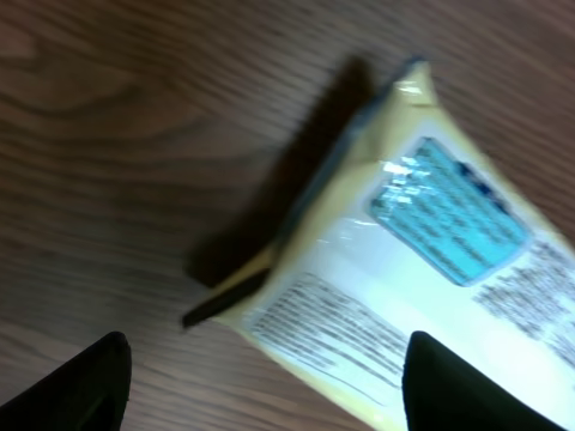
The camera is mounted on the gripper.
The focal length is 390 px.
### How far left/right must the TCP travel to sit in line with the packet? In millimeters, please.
59 mm right to line up with the packet.

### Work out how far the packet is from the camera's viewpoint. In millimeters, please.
Approximately 147 mm.

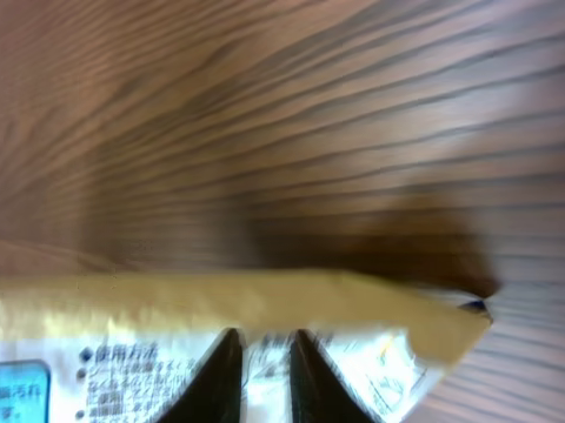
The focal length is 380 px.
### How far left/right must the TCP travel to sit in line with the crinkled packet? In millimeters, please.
10 mm right to line up with the crinkled packet.

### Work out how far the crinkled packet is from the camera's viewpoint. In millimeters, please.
Approximately 81 mm.

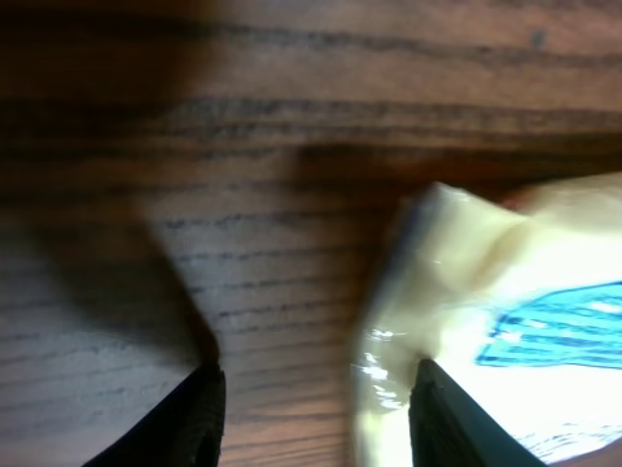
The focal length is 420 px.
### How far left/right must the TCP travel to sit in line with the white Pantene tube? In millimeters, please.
59 mm right to line up with the white Pantene tube.

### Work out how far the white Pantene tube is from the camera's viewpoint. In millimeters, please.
Approximately 98 mm.

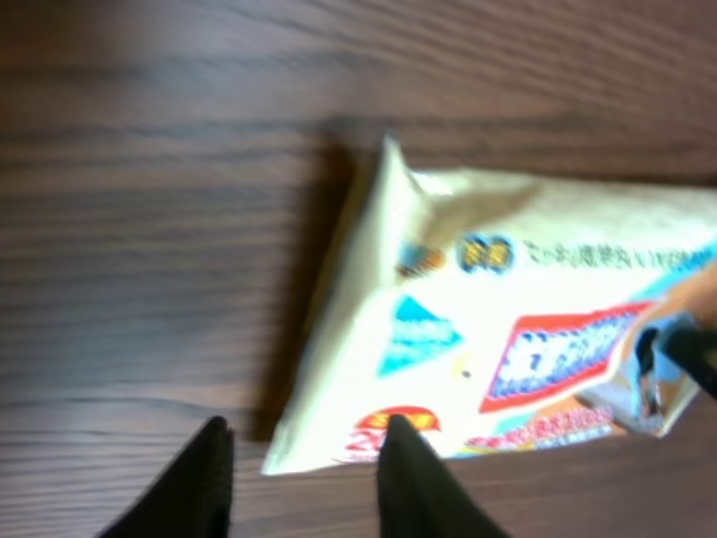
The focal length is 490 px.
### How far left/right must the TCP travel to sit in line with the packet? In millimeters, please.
69 mm right to line up with the packet.

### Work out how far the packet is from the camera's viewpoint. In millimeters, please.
Approximately 152 mm.

